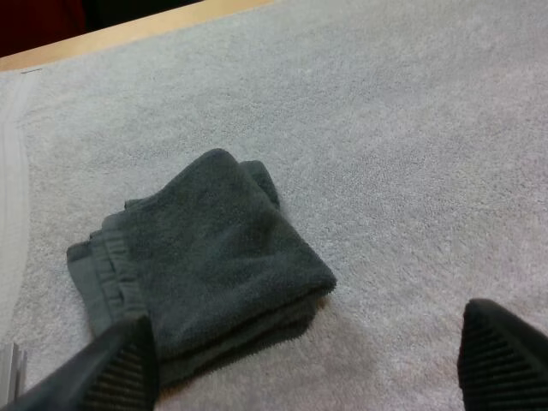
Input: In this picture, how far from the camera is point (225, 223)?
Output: 348 mm
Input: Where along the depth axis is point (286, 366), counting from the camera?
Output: 337 mm
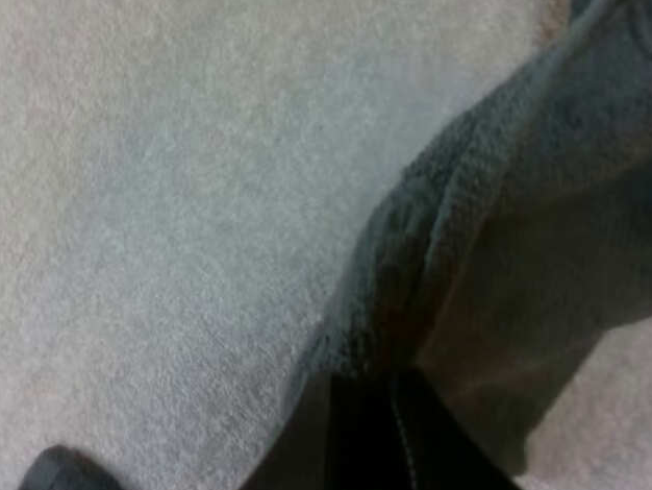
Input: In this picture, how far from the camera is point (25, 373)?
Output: 405 mm
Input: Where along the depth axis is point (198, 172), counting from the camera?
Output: 386 mm
